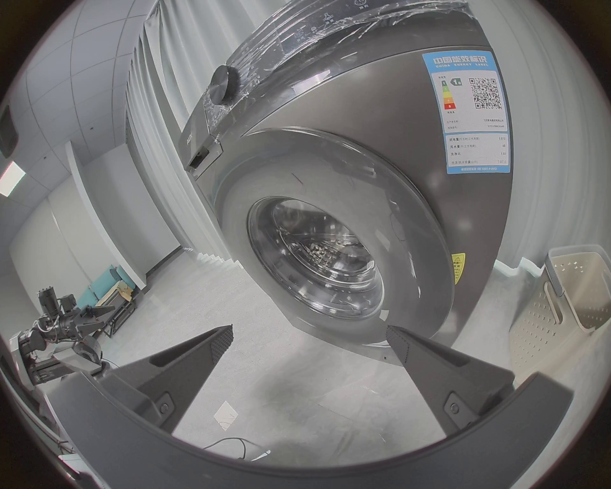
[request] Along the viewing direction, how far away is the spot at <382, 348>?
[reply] 40.0 cm
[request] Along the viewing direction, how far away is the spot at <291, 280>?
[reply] 45.6 cm
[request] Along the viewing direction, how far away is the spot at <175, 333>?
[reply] 98.4 cm
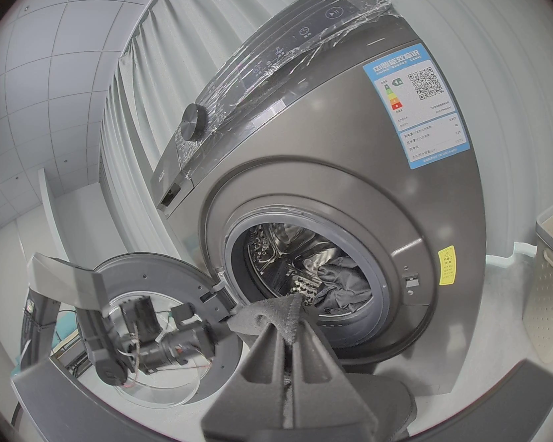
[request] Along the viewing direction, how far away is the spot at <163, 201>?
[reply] 39.5 cm
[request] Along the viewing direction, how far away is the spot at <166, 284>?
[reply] 34.1 cm
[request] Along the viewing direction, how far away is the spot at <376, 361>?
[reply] 25.5 cm
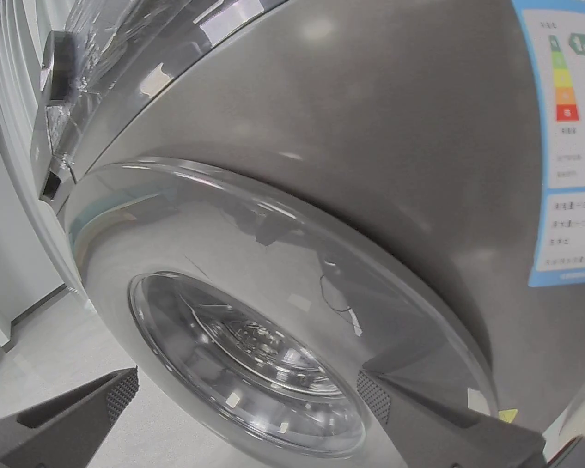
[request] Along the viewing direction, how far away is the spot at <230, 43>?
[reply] 6.6 cm
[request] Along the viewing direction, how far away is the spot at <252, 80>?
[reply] 7.1 cm
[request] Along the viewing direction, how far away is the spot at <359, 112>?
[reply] 6.7 cm
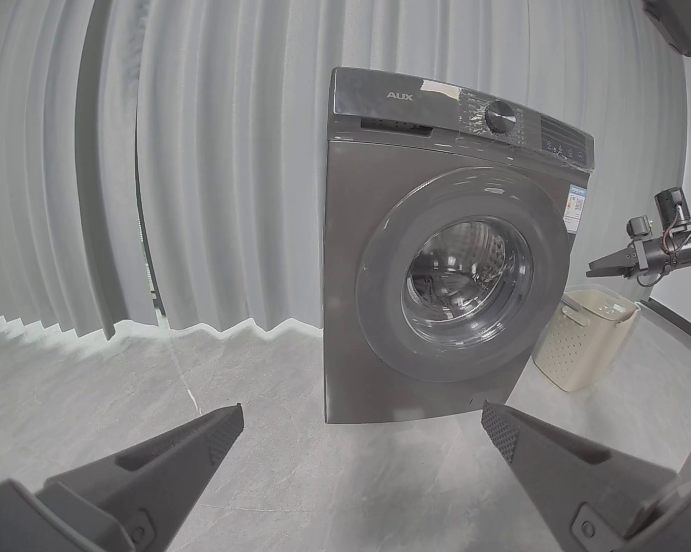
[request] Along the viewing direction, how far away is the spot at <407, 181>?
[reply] 42.1 cm
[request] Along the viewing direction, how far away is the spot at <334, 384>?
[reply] 60.2 cm
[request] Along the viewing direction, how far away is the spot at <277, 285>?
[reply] 105.0 cm
